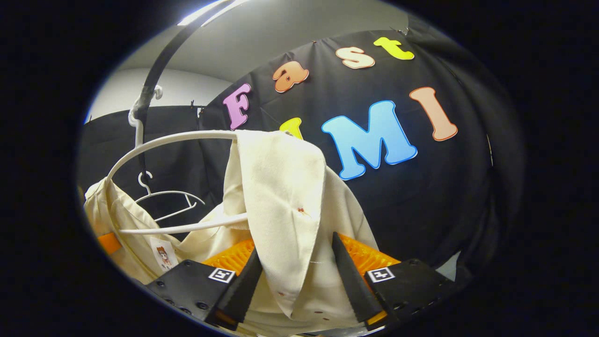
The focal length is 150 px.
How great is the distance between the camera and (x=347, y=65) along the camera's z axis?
534mm

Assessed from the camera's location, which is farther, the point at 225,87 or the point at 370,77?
the point at 225,87

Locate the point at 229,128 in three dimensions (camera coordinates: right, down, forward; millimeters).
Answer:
(-476, -335, 883)

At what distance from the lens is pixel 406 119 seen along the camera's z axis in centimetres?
46.8

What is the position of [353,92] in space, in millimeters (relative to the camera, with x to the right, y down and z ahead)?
(235, -398, 548)

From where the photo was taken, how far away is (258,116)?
2.576ft

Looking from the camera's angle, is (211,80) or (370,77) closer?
(370,77)

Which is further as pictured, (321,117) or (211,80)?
(211,80)

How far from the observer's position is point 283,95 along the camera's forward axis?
70.4 centimetres

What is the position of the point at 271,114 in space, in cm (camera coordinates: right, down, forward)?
(-15.6, -35.1, 74.0)

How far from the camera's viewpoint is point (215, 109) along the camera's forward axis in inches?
36.47

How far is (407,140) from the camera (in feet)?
1.578

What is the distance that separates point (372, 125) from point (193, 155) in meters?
1.213

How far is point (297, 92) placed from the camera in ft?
2.174

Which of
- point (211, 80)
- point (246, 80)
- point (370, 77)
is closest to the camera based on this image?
point (370, 77)

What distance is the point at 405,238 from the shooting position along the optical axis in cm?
53.6

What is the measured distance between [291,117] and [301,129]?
9.5 cm

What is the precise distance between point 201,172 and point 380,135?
1.191 m

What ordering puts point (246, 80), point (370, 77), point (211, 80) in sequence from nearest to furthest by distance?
point (370, 77) < point (246, 80) < point (211, 80)

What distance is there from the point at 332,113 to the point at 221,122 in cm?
77.8

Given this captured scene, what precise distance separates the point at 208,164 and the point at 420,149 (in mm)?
1272

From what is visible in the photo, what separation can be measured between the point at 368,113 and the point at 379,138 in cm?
12.8

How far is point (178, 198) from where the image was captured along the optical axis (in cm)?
84.9
